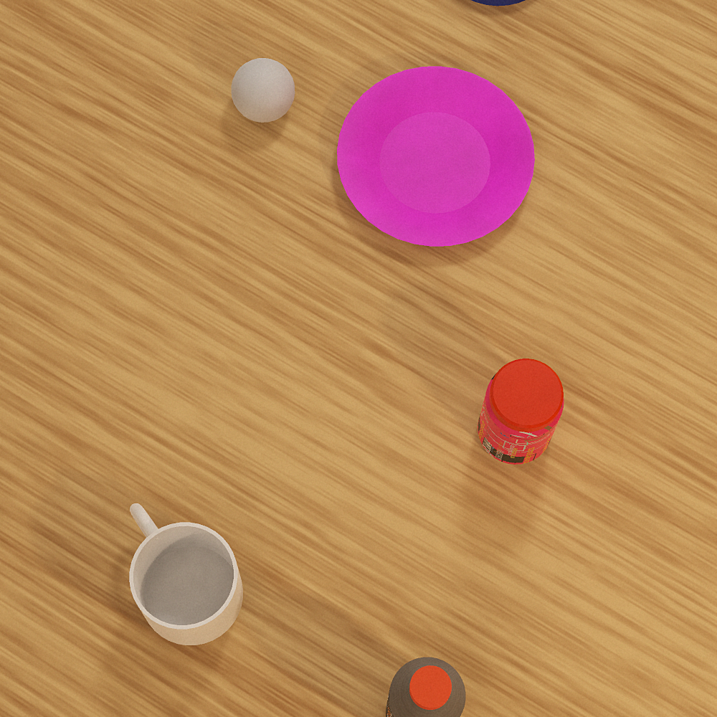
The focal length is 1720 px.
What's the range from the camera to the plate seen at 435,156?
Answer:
approximately 1.54 m
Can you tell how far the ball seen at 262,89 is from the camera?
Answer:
approximately 1.50 m
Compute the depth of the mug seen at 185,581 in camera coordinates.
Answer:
approximately 1.42 m
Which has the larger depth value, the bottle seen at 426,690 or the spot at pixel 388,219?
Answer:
the spot at pixel 388,219
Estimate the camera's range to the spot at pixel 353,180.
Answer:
approximately 1.52 m
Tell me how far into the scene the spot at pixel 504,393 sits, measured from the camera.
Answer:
approximately 1.36 m
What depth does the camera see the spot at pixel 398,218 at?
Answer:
approximately 1.51 m
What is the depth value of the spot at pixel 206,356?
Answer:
approximately 1.48 m
